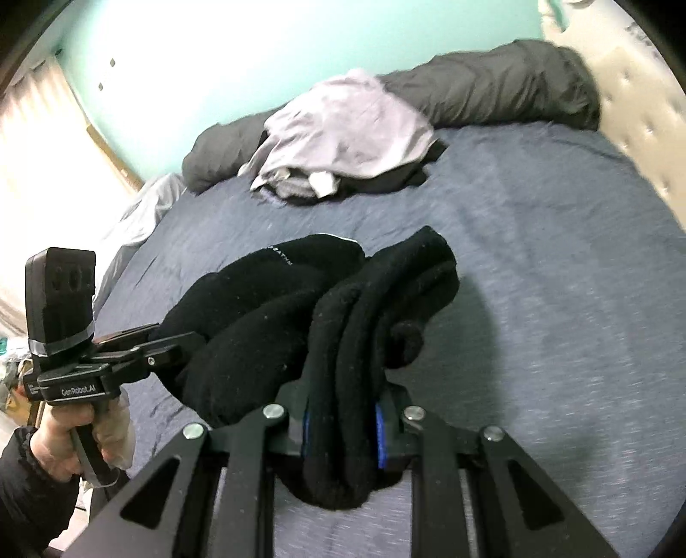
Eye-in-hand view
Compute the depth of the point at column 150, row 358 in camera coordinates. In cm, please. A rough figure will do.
12 cm, roughly.

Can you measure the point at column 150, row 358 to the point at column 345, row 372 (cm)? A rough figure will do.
Straight line: 11 cm.

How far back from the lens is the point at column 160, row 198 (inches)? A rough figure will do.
Maybe 49 in.

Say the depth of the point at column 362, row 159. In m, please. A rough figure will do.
Approximately 0.62 m.

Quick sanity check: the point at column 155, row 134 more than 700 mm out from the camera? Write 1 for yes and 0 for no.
1

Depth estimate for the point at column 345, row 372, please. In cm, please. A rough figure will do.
The camera is 9 cm from the point at column 345, row 372.

